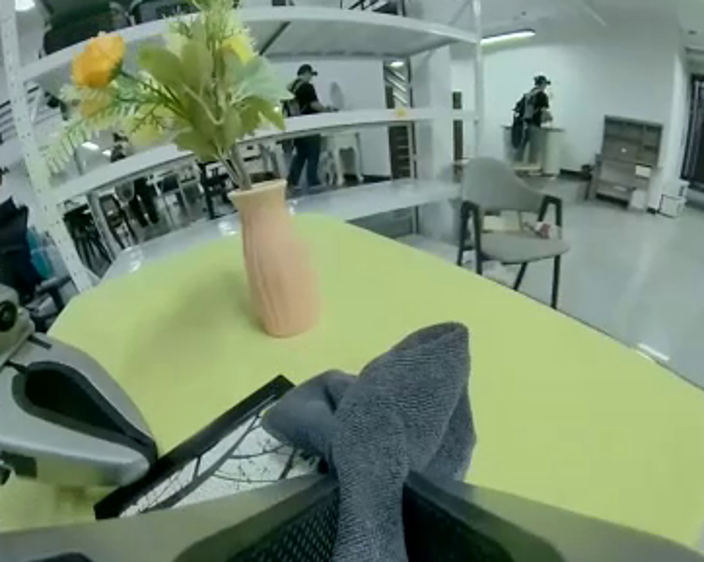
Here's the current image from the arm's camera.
Hey, which is nearer the camera, the cloth seen at (382, 421) or the spot at pixel (432, 185)?
a) the cloth seen at (382, 421)
b) the spot at pixel (432, 185)
a)
Of the spot at pixel (220, 401) and the spot at pixel (137, 337), which is a longer way from the camera?
a) the spot at pixel (220, 401)
b) the spot at pixel (137, 337)
b)
Compute the depth of the spot at pixel (508, 232) in camera coordinates.
a) 139 cm
b) 244 cm
a)
Say the depth of the spot at pixel (551, 286).
a) 169 cm
b) 109 cm
a)
Determine whether the spot at pixel (327, 152) or the spot at pixel (621, 273) is closer to the camera.
a) the spot at pixel (327, 152)
b) the spot at pixel (621, 273)
b)
